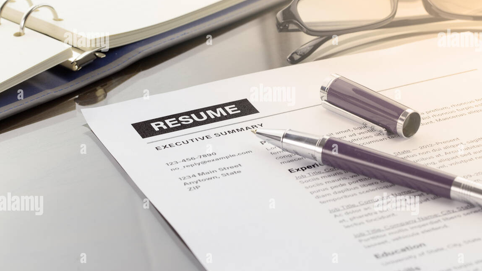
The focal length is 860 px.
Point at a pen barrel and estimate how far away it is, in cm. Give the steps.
Location: (386, 168)
Endpoints: (323, 149), (450, 186)
Size in pixels = √((450 - 323)² + (186 - 149)²) = 132 px
Real size ≈ 5.5 cm
Depth = focal length · real size / size in pixels = 860 · 5.5 / 132 = 35.8 cm
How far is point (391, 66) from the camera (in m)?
0.440
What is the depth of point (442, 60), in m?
0.442
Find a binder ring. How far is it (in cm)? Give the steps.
Location: (30, 13)
Endpoints: (13, 35), (53, 8)
Size in pixels = √((53 - 13)² + (35 - 8)²) = 48 px
Real size ≈ 2.5 cm
Depth = focal length · real size / size in pixels = 860 · 2.5 / 48 = 44.8 cm
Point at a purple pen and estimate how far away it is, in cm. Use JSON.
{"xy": [383, 168], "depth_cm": 35.2}
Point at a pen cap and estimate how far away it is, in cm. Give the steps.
Location: (368, 106)
Endpoints: (320, 87), (417, 128)
Size in pixels = √((417 - 320)² + (128 - 87)²) = 105 px
Real size ≈ 4.8 cm
Depth = focal length · real size / size in pixels = 860 · 4.8 / 105 = 39.3 cm
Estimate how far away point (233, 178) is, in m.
0.360
